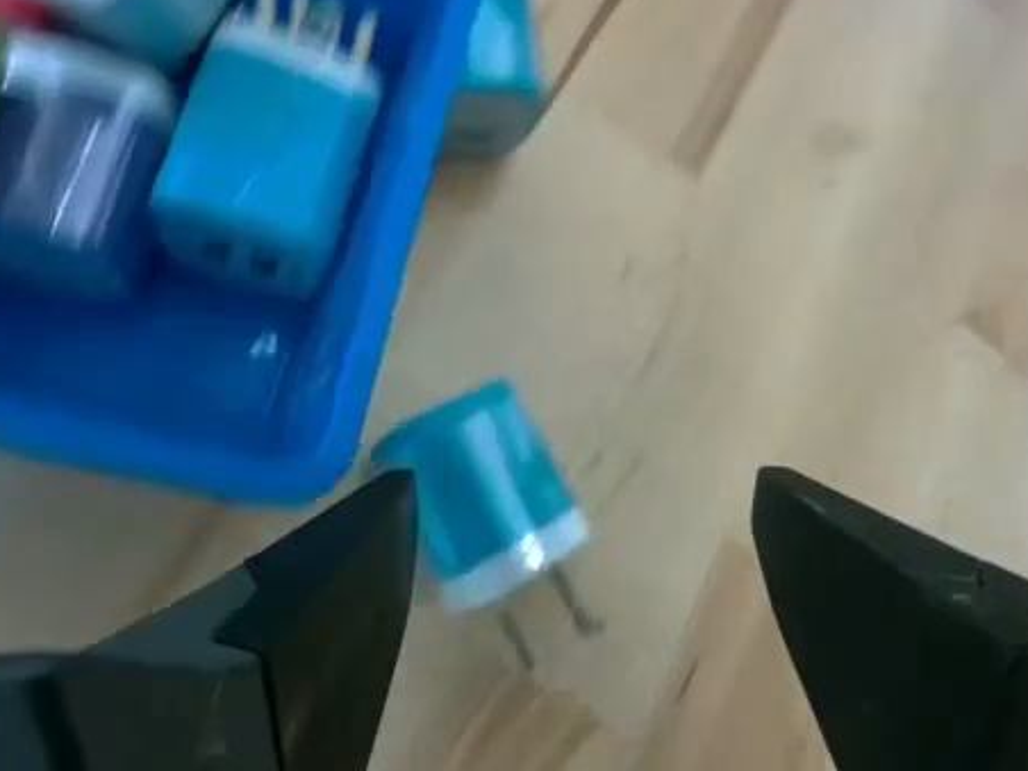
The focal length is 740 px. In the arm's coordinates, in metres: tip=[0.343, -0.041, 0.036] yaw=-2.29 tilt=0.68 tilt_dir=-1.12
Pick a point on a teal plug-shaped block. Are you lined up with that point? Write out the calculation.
Teal plug-shaped block: at (469, 494)
Spot straight below the gripper: (535, 510)
Gap right in the picture ≈ -0.012 m
Gap up in the picture ≈ 0.003 m
Picture right, in the arm's axes = (cos(yaw), sin(yaw)) = (cos(-2.29), sin(-2.29)) = (-0.659, -0.752)
Picture up, in the arm's axes = (-sin(yaw), cos(yaw)) = (0.752, -0.659)
Move = gap right * picture right + gap up * picture up = -0.012 * (-0.659, -0.752) + 0.003 * (0.752, -0.659) = (0.010, 0.007) m
New position = tip + move = (0.343, -0.041) + (0.010, 0.007) = (0.353, -0.034) m
Length of the move = sqrt(0.010^2 + 0.007^2) = 0.012 m
Lined up (within 0.02 m)? 0.012 < 0.02, so yes
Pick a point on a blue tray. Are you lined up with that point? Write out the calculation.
Blue tray: at (178, 396)
Spot straight below the gripper: (535, 510)
Gap right in the picture ≈ -0.067 m
Gap up in the picture ≈ 0.023 m
Picture right, in the arm's axes = (cos(yaw), sin(yaw)) = (cos(-2.29), sin(-2.29)) = (-0.659, -0.752)
Picture up, in the arm's axes = (-sin(yaw), cos(yaw)) = (0.752, -0.659)
Move = gap right * picture right + gap up * picture up = -0.067 * (-0.659, -0.752) + 0.023 * (0.752, -0.659) = (0.061, 0.035) m
New position = tip + move = (0.343, -0.041) + (0.061, 0.035) = (0.404, -0.006) m
Length of the move = sqrt(0.061^2 + 0.035^2) = 0.070 m
Lined up (within 0.02 m)? 0.070 >= 0.02, so no
